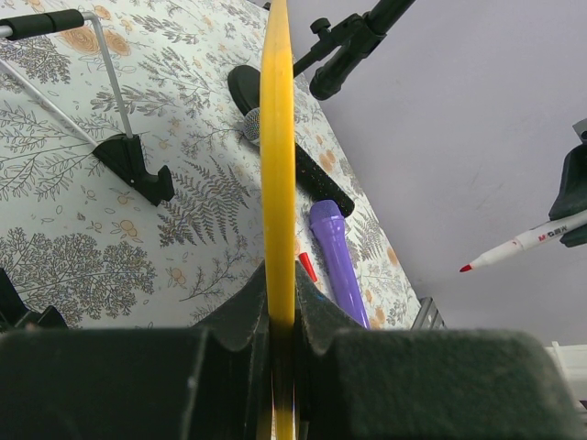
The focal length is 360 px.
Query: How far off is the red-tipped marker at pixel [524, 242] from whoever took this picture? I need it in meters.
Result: Approximately 0.205 meters
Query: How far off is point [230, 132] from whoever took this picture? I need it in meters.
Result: Approximately 0.475 meters
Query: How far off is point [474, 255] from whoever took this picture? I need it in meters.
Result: Approximately 0.719 meters
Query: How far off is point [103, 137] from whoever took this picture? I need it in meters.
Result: Approximately 0.322 meters
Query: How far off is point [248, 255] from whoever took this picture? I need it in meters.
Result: Approximately 0.405 meters
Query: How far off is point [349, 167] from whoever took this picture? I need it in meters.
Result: Approximately 0.755 meters
